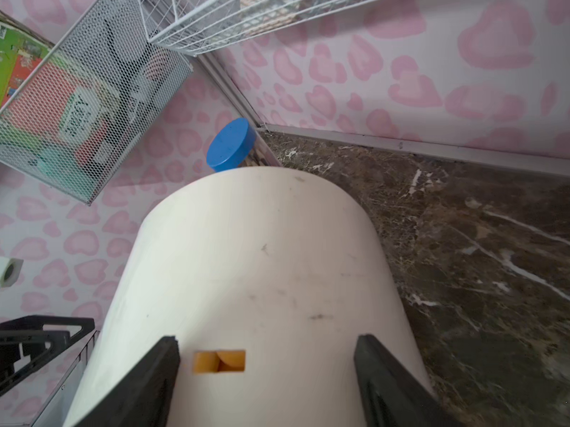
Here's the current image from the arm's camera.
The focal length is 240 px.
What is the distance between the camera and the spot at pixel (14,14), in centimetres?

37.8 centimetres

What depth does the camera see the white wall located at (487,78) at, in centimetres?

27.6 centimetres

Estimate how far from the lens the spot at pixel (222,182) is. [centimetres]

14.8 centimetres

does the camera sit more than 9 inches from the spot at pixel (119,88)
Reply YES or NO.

YES

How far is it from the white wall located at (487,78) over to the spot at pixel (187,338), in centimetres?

36.1 centimetres

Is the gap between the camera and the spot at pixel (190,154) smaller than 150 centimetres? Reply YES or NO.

YES

